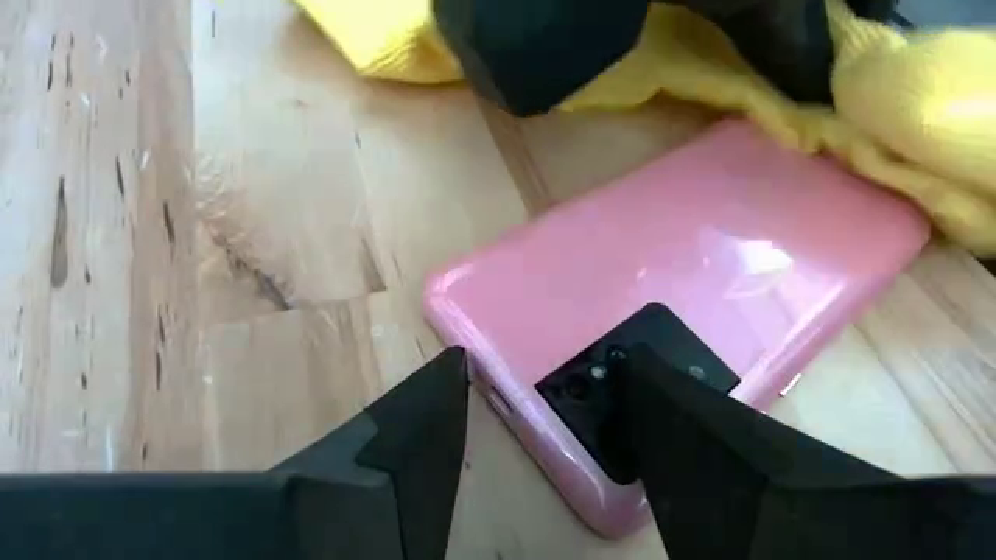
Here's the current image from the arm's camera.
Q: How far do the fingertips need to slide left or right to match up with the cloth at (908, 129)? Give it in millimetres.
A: 91 millimeters to the right.
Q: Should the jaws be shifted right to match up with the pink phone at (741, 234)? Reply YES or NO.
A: YES.
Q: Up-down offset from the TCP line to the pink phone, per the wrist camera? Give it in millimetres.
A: 24 millimeters up.
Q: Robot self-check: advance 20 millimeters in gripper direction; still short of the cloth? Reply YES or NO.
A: YES.
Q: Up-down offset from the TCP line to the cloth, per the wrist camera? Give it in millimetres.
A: 49 millimeters up.
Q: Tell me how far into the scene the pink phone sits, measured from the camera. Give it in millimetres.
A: Roughly 127 millimeters.
